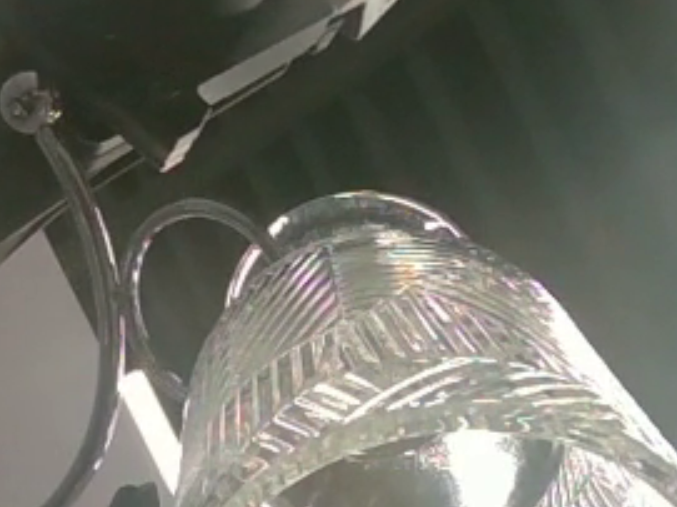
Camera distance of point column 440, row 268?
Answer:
Point column 440, row 268 sits about 15.4 centimeters away.
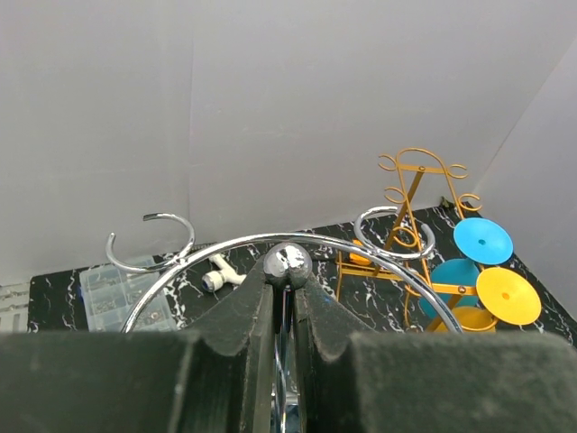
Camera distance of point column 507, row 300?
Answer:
Point column 507, row 300 sits about 45.1 centimeters away.
